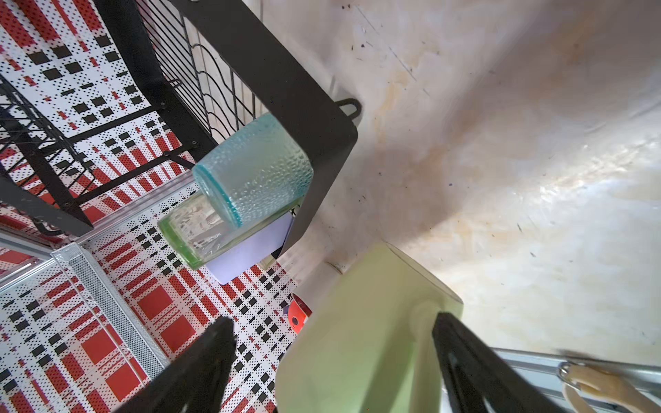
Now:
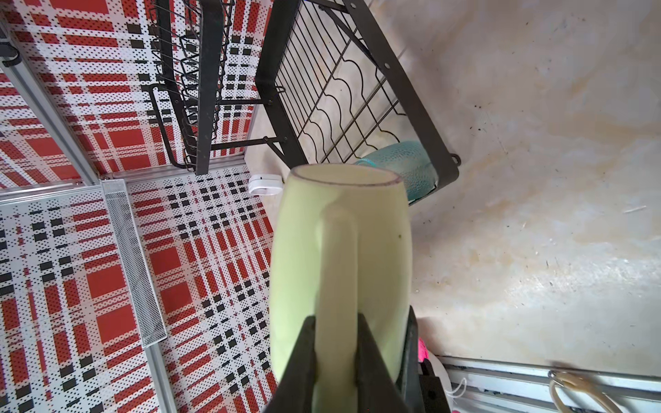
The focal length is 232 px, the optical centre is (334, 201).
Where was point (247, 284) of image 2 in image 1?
[246, 295]
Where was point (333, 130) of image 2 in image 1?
[228, 116]
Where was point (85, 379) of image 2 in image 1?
out of view
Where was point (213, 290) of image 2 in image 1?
[213, 313]
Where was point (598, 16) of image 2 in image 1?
out of view
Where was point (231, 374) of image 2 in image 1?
[256, 384]
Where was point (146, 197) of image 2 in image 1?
[115, 247]
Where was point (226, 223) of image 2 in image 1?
hidden
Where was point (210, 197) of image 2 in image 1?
hidden
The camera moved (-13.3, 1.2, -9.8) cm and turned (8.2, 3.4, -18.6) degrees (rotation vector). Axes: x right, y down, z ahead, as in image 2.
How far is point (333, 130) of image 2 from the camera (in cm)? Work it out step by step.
In image 1: (228, 116)
Lens distortion: small
With the camera's turn undone = (228, 116) rotated by (-8.2, -3.4, 18.6) degrees = (244, 120)
Shift in x = 244 − 333 = -89 px
Pixels from centre = 244 − 334 = -90 px
Depth = (focal length × move right − pixels from centre × move ahead) / shift = (232 × (-13.3) − (-90) × (-9.8)) / (-89) = (-3085.6 − 882) / (-89) = -3967.6 / (-89) = 44.6 cm
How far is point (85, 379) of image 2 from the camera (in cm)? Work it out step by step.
In image 1: out of view, so can't triangulate
Depth ≈ 56.9 cm
